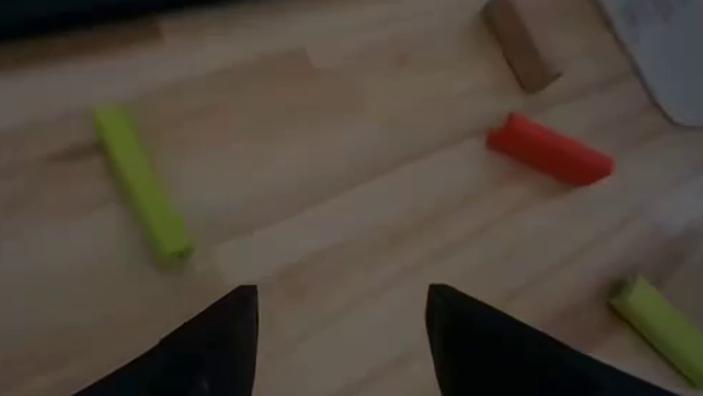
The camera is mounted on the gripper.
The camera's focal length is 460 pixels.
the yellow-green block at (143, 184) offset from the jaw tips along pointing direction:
9.6 centimeters.
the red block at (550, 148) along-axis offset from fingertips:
18.5 centimeters.
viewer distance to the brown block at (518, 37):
31.6 centimeters.
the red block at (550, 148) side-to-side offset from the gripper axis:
Right 14.2 centimeters.
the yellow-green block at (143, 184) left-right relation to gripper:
Left.
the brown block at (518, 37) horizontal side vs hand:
Right.
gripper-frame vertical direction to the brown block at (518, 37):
Up.
